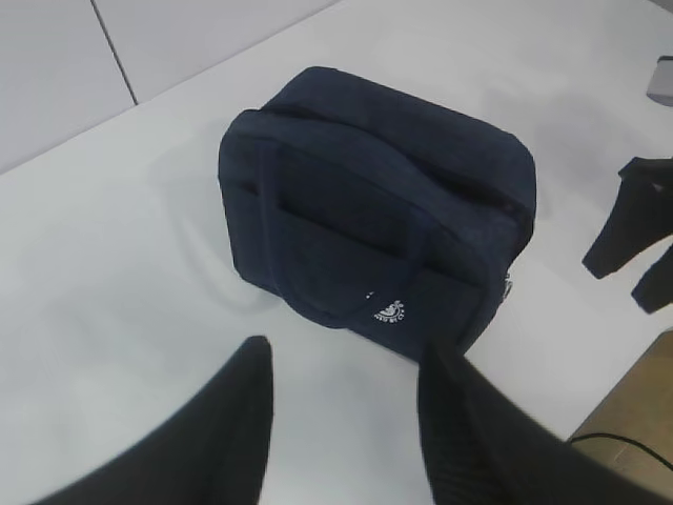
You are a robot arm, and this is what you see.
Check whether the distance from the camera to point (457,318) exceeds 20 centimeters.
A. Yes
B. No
A.
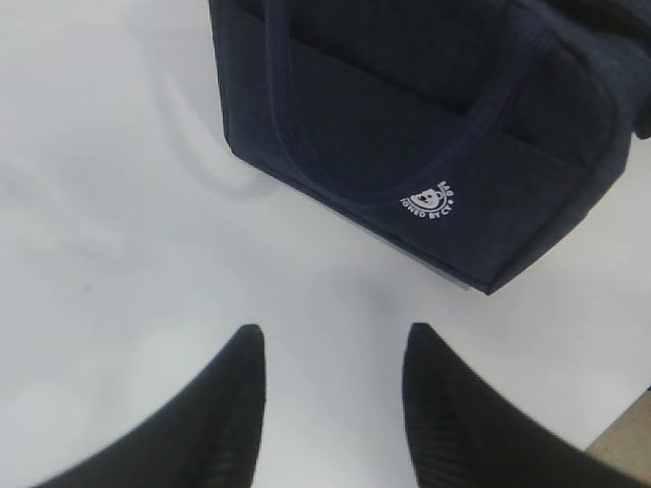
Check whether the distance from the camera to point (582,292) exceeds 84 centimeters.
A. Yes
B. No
B.
